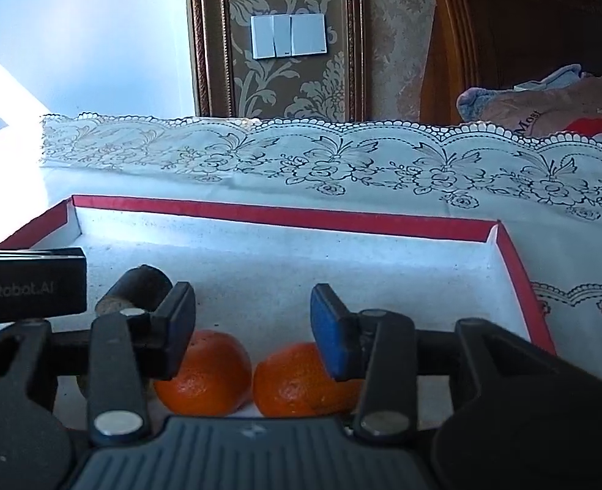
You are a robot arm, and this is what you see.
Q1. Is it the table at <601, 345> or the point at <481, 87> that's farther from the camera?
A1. the point at <481, 87>

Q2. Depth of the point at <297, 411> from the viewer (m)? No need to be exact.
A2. ~0.17 metres

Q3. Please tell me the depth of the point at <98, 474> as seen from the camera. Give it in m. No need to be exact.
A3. ~0.05 metres

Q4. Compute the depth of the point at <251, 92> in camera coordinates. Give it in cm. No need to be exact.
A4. ~90 centimetres

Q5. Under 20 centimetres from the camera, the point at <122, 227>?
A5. no

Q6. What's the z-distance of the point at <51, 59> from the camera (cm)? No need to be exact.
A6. ~73 centimetres

